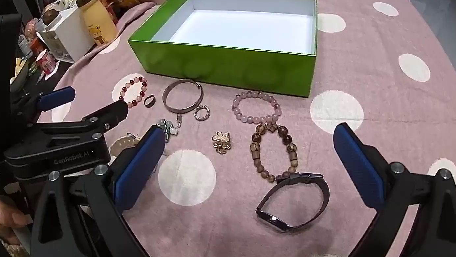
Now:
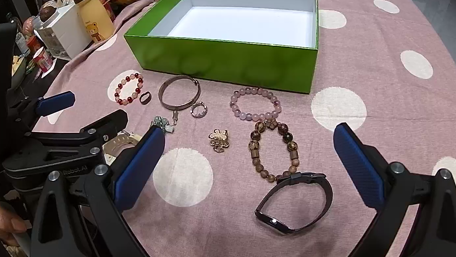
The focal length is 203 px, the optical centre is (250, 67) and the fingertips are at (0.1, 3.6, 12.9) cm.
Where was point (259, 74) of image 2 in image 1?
[259, 79]
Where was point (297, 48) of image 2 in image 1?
[294, 54]
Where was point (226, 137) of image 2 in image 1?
[228, 139]
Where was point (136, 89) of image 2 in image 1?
[140, 92]
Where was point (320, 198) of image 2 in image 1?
[317, 198]
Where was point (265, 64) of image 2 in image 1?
[265, 69]
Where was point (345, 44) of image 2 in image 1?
[344, 48]
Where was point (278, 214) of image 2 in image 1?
[277, 212]
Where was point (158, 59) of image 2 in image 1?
[161, 62]
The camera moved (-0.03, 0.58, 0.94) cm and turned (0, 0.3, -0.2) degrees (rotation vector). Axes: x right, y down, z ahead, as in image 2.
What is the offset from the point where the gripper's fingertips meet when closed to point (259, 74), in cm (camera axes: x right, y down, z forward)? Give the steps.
Same point in image 1: (259, 79)
Lens distortion: small
With the camera's turn undone = (259, 79) rotated by (0, -0.3, 0.2) degrees = (258, 79)
Parallax in y = 79 - 74 = 5 px, too small to triangulate
Depth by eye: about 24.6 cm
Right of the camera = (x - centre x) * depth / focal length = (259 - 250) * 24.6 / 203 = 1.1 cm
Down from the camera = (y - centre y) * depth / focal length = (74 - 67) * 24.6 / 203 = 0.8 cm
From the fingertips = (right, down, depth) - fingertips = (1.1, 0.8, 24.6) - (0.1, 3.6, 12.9) = (1.0, -2.8, 11.7) cm
Between the fingers? no
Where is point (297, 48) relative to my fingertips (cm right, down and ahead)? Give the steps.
Same point in image 1: (294, 54)
Lens distortion: small
With the camera's turn undone = (294, 54) rotated by (0, -0.3, 0.2) degrees = (293, 54)
Parallax in y = 54 - 48 = 6 px, too small to triangulate
Depth by eye: about 20.1 cm
Right of the camera: about 4.8 cm
Down from the camera: about -2.0 cm
From the fingertips = (right, down, depth) - fingertips = (4.8, -2.0, 20.1) - (0.1, 3.6, 12.9) = (4.7, -5.6, 7.2) cm
Between the fingers? no
